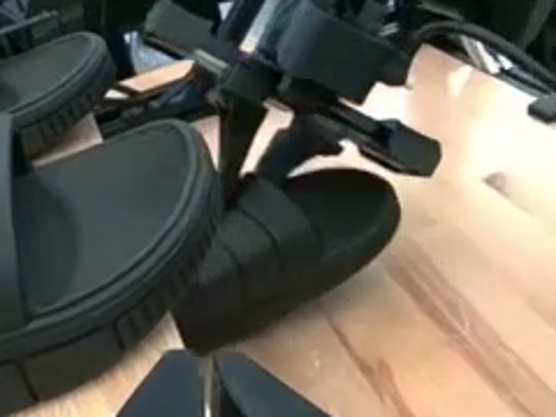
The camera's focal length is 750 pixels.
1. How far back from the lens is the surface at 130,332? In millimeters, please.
202 mm
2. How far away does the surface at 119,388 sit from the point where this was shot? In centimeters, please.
19.8 cm
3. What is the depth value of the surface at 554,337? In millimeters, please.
397 mm
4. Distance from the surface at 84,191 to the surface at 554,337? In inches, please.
10.2 in
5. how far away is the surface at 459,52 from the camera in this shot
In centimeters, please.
72.3 cm
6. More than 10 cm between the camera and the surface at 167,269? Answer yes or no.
yes
